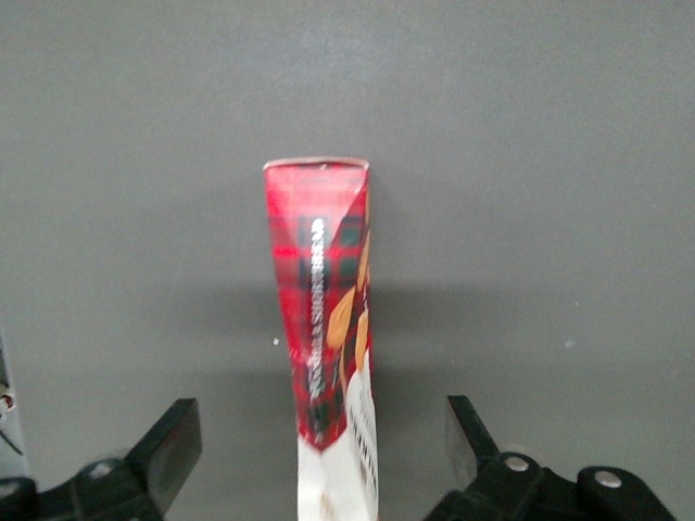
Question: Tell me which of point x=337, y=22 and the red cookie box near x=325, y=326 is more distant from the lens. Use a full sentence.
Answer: Of point x=337, y=22 and the red cookie box near x=325, y=326, the more remote from the camera is point x=337, y=22.

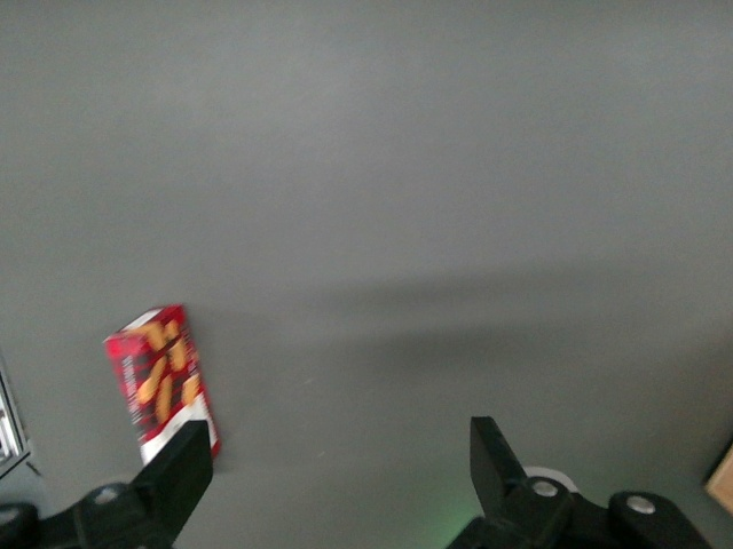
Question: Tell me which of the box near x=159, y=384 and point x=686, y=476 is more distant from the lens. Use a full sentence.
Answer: Of the box near x=159, y=384 and point x=686, y=476, the more remote from the camera is point x=686, y=476.

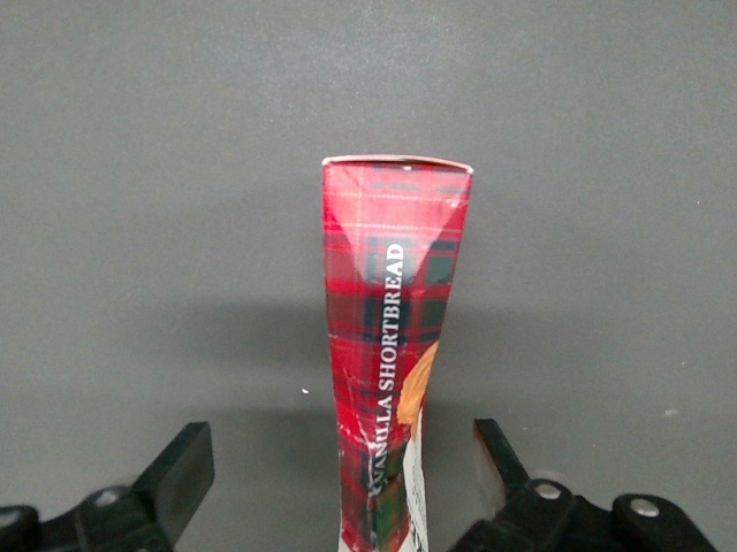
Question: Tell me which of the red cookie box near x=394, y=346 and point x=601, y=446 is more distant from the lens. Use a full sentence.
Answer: Of the red cookie box near x=394, y=346 and point x=601, y=446, the more remote from the camera is point x=601, y=446.

